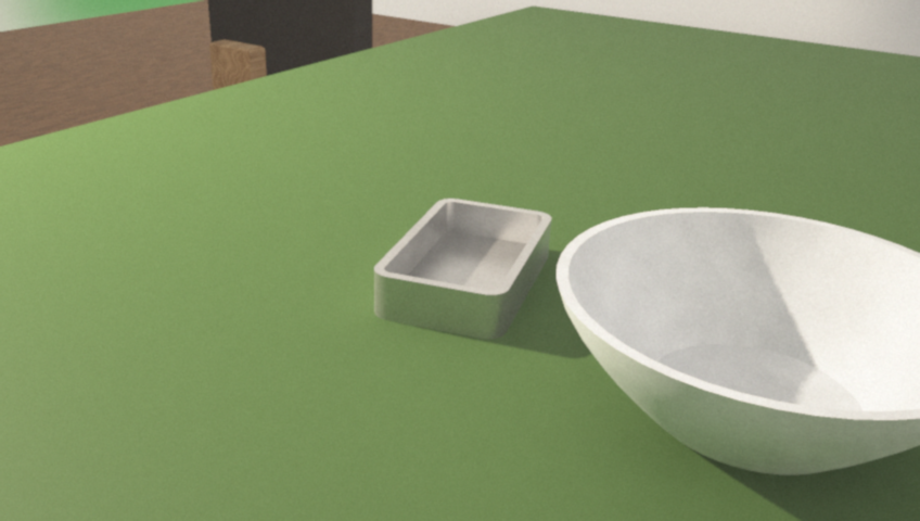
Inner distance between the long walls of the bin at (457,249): 1.4 in
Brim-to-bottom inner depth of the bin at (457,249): 0.5 in
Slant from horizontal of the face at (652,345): 45°
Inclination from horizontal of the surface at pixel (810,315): 49°
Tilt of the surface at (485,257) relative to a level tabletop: 0°
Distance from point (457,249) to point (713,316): 3.6 in
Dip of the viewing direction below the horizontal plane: 25°
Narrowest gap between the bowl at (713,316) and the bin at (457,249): 1.0 in
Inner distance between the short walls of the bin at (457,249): 2.4 in
